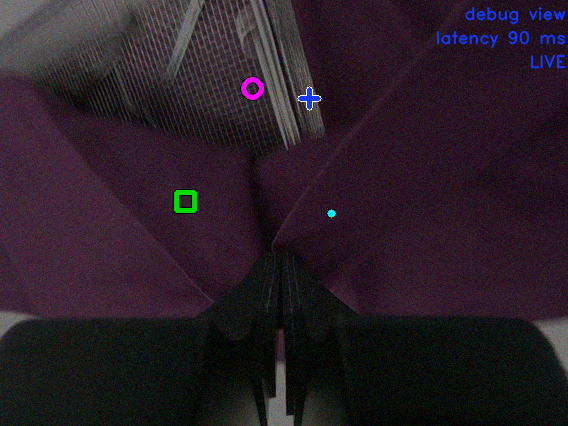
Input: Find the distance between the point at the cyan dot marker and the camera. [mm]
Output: About 150 millimetres from the camera.
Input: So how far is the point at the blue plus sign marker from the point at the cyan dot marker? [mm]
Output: Approximately 133 millimetres.
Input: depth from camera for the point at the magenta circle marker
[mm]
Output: Roughly 260 millimetres.
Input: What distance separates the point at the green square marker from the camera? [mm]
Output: Close to 266 millimetres.
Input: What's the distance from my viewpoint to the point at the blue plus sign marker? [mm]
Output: Roughly 254 millimetres from the viewpoint.
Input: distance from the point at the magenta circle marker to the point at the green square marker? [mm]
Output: Approximately 99 millimetres.
